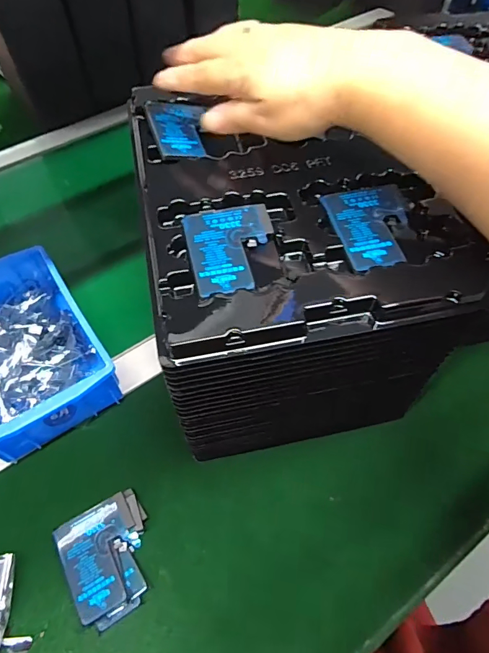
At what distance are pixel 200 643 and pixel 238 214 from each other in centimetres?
31.7

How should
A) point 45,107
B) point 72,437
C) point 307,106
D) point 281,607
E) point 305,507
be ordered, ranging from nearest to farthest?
point 307,106 < point 281,607 < point 305,507 < point 72,437 < point 45,107

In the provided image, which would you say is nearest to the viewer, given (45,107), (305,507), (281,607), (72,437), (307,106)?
(307,106)

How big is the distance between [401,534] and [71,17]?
785mm

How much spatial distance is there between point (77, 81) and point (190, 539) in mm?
701

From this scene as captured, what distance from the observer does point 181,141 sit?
1.101ft

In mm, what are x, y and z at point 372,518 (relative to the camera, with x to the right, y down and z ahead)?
(110, 167, 342)

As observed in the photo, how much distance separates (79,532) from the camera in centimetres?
31.6

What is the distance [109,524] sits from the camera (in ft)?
1.048

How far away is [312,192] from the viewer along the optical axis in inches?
12.24

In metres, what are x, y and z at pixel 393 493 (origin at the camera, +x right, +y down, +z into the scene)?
(0.133, 0.150, 0.355)

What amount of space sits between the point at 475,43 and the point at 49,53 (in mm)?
570

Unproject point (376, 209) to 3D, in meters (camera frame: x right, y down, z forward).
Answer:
(0.094, -0.081, 0.301)

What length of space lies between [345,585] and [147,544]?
0.164 metres

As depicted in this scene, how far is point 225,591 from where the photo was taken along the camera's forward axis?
309 millimetres

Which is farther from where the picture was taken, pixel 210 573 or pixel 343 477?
pixel 343 477

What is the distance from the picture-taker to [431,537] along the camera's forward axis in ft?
1.093

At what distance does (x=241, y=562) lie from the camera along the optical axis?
12.70 inches

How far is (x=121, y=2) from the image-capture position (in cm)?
65.8

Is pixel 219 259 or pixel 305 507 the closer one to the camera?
pixel 219 259

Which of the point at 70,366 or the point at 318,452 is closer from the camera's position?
the point at 318,452

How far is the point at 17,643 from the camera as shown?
0.285 metres

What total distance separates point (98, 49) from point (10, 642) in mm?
773
